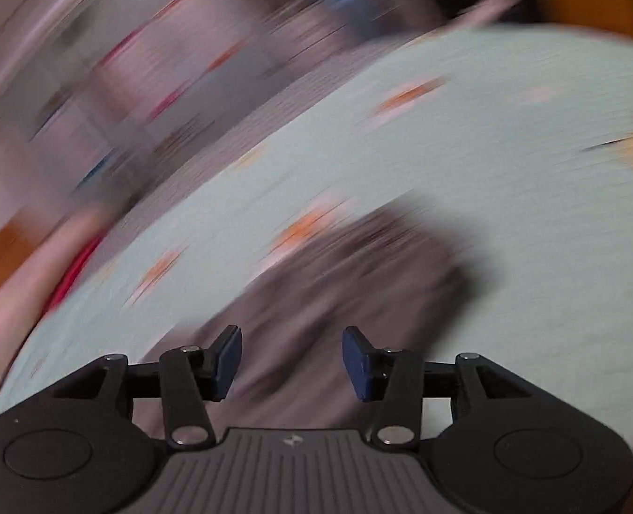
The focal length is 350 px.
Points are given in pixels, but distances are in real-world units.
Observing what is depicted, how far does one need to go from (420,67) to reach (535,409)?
0.725m

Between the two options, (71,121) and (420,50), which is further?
(71,121)

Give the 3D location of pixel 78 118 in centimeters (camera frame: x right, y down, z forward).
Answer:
(-183.0, -107.3, 205.9)

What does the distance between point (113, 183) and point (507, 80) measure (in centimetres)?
279.8

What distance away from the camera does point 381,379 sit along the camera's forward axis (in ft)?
0.315

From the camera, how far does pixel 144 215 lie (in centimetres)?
129.1

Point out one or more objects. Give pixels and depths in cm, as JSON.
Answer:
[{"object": "quilt", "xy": [504, 142], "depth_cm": 30.7}]

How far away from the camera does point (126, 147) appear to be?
7.513 ft

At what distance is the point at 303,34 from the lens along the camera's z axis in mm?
2123

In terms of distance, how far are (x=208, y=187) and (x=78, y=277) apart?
1.002 metres

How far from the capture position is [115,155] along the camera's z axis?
7.528 ft

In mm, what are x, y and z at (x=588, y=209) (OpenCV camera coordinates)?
(199, -33, 194)

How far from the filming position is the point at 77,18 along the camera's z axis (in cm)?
165.0

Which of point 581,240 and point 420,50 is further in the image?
point 420,50

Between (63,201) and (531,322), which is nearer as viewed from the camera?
(531,322)

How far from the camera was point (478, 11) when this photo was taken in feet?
3.735

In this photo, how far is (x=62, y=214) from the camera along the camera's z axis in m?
2.257

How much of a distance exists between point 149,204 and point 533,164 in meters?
1.492
